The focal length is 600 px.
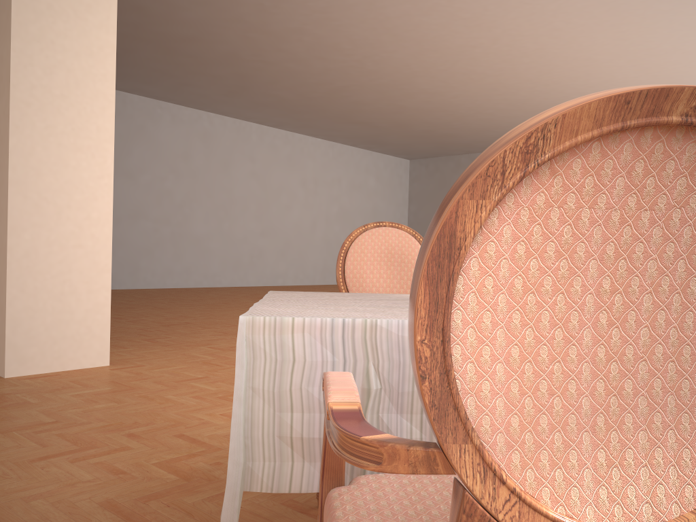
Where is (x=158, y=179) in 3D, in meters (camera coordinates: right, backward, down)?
(-4.04, -12.83, -1.89)

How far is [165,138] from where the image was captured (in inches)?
509

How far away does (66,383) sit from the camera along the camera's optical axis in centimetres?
354

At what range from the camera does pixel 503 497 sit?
0.52m

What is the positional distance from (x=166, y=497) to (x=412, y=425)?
1.20m

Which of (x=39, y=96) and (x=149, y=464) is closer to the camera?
(x=149, y=464)

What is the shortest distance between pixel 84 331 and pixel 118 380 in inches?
22.1

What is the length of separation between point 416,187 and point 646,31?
1133cm

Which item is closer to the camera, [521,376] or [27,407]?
[521,376]

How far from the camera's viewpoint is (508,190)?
1.59ft

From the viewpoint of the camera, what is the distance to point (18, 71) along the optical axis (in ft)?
11.9

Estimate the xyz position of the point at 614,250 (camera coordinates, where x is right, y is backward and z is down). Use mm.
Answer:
(229, -519, -15)

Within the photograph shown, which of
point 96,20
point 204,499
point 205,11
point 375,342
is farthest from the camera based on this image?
point 205,11

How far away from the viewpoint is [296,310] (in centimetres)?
117

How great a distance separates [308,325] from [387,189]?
707 inches

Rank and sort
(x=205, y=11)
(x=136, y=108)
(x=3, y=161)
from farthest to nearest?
(x=136, y=108)
(x=205, y=11)
(x=3, y=161)

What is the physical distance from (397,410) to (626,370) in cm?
57

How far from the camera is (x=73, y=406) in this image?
3024 millimetres

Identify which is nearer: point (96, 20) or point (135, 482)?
point (135, 482)

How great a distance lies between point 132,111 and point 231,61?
3.37 m

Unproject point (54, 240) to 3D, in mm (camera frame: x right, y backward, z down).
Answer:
(-1856, -3815, -173)

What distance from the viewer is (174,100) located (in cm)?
1275

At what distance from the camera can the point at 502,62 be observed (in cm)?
975
